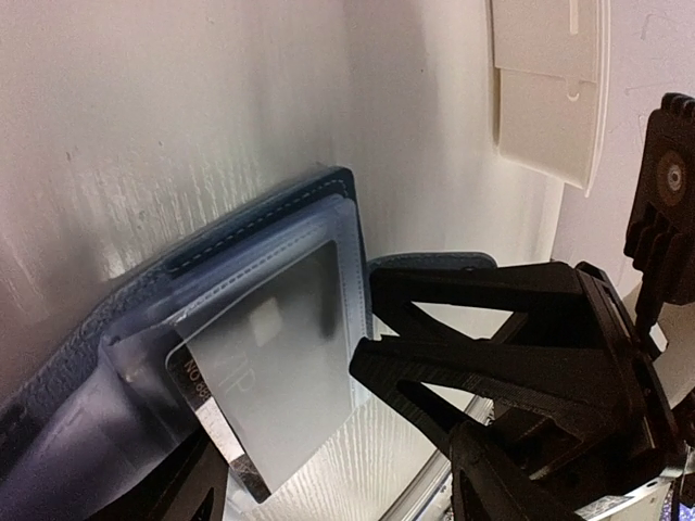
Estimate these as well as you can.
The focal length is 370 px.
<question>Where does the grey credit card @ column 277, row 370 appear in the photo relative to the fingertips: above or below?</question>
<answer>The grey credit card @ column 277, row 370 appears above the fingertips in the photo.</answer>
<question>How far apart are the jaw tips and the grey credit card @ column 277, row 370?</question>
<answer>That's about 1.1 inches.</answer>
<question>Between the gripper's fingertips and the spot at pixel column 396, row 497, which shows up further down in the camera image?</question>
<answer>In the camera image, the spot at pixel column 396, row 497 appears further down.</answer>
